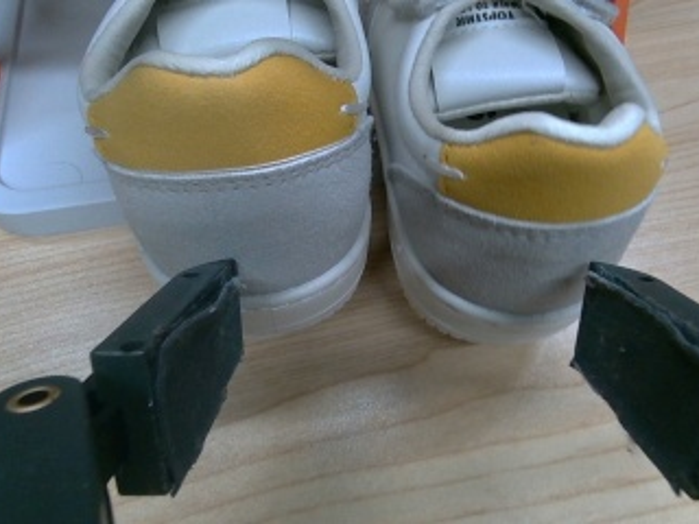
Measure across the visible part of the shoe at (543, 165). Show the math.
Real size ≈ 5.1 cm
Opposite edges: (385, 175), (664, 158)
Apparent size = √((664 − 385)² + (175 − 158)²) = 280 px
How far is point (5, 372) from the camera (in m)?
0.134
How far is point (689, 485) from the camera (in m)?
0.068
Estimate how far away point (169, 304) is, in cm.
7.4
